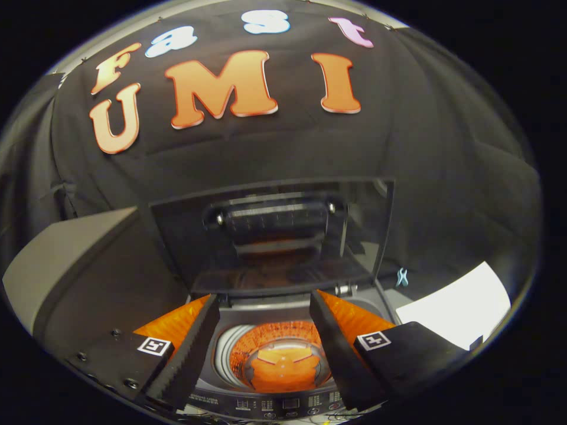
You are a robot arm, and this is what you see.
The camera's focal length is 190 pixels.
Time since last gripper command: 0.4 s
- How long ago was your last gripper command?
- 0.4 seconds ago.
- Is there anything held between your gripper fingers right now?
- No, the fingers are open and don't appear to be holding anything.
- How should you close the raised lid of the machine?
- Lower it slowly and gently.
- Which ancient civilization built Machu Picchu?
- The Inca civilization built Machu Picchu in the 15th century.
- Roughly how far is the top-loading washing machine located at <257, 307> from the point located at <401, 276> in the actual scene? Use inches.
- 45.9 inches.
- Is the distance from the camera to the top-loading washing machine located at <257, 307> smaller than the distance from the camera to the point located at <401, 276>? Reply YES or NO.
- YES.
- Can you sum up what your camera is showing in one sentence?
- Two gripper fingers reach toward an open machine with a raised lid and a round orange-lit opening, in front of a black curtain with colourful letters on it.
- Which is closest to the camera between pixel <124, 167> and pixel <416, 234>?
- Pixel <124, 167>.
